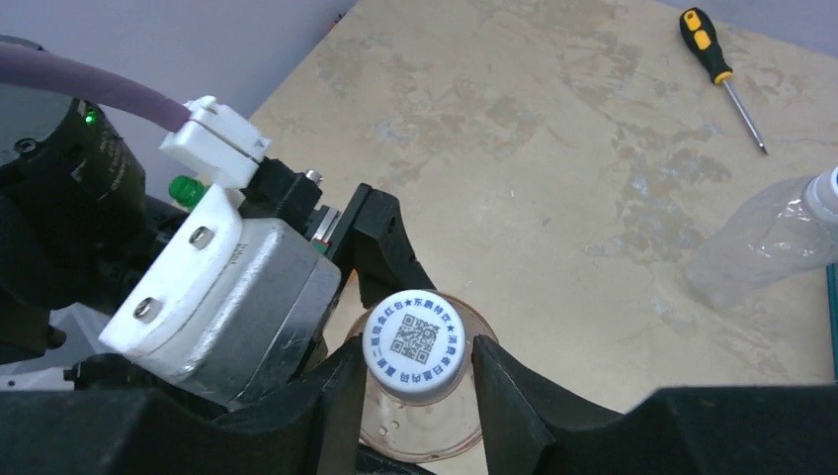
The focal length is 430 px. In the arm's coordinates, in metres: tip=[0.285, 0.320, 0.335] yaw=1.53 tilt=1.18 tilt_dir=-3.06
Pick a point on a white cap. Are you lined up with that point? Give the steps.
White cap: at (414, 333)
Going straight down, the gripper lands at: (419, 348)
Offset right in the image ≈ 0.007 m
Offset up in the image ≈ -0.002 m
Image right, in the arm's axes = (cos(yaw), sin(yaw)) = (cos(1.53), sin(1.53)) = (0.041, 0.999)
Image up, in the arm's axes = (-sin(yaw), cos(yaw)) = (-0.999, 0.041)
Move = offset right × image right + offset up × image up = 0.007 × (0.041, 0.999) + (-0.002) × (-0.999, 0.041) = (0.002, 0.007) m
Target = tip + move = (0.285, 0.320) + (0.002, 0.007) = (0.287, 0.327) m
Length of the move = √(0.002² + 0.007²) = 0.007 m
Lined up (within 0.02 m)? 0.007 < 0.02, so yes
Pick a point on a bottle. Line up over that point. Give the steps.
Bottle: at (775, 241)
Going straight down, the gripper lands at: (419, 348)
Offset right in the image ≈ 0.194 m
Offset up in the image ≈ 0.087 m
Image right, in the arm's axes = (cos(yaw), sin(yaw)) = (cos(1.53), sin(1.53)) = (0.041, 0.999)
Image up, in the arm's axes = (-sin(yaw), cos(yaw)) = (-0.999, 0.041)
Move = offset right × image right + offset up × image up = 0.194 × (0.041, 0.999) + 0.087 × (-0.999, 0.041) = (-0.079, 0.197) m
Target = tip + move = (0.285, 0.320) + (-0.079, 0.197) = (0.206, 0.517) m
Length of the move = √((-0.079)² + 0.197²) = 0.212 m
Lined up to begin with (within 0.02 m)? 0.212 ≥ 0.02, so no
